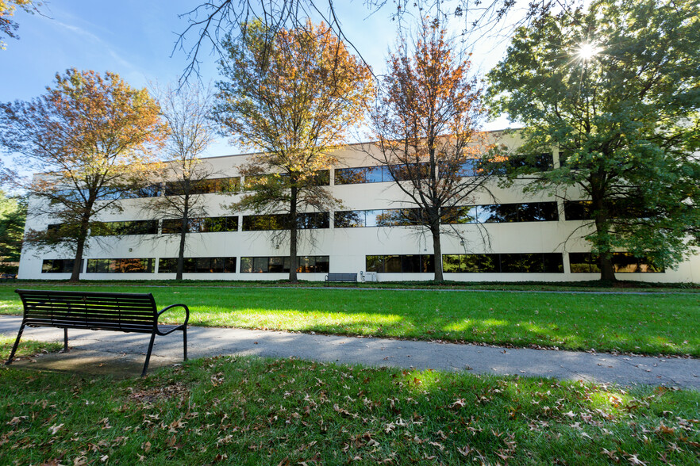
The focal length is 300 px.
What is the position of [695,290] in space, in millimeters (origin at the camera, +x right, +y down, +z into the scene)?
(17981, 2993, 15734)

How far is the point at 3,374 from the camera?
12.7ft

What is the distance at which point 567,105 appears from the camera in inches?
725

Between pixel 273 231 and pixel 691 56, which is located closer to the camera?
pixel 691 56

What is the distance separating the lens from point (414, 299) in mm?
12039

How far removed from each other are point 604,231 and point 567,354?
688 inches

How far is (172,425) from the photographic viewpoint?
268 cm

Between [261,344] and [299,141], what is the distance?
56.6 feet

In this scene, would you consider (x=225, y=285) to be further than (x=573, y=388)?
Yes

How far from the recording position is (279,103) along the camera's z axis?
19219 millimetres

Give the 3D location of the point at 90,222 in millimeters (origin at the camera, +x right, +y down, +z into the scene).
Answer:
(-22210, -916, 25844)

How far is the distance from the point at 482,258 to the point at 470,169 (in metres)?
6.76

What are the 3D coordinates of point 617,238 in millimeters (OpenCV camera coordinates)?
(15236, 293, 17203)

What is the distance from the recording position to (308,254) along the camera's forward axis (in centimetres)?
2580

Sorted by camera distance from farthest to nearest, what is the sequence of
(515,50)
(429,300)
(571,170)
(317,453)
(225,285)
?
(225,285) → (571,170) → (429,300) → (515,50) → (317,453)

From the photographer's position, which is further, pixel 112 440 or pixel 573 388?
pixel 573 388

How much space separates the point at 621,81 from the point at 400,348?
1963 centimetres

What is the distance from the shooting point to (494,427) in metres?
2.68

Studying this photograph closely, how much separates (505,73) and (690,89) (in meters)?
9.50

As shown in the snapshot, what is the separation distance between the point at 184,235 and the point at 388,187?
17690 mm

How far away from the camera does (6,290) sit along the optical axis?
17.4 m

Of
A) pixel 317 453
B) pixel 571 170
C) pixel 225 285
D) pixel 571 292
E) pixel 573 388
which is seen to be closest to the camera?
pixel 317 453

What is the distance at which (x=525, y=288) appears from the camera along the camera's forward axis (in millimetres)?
16906
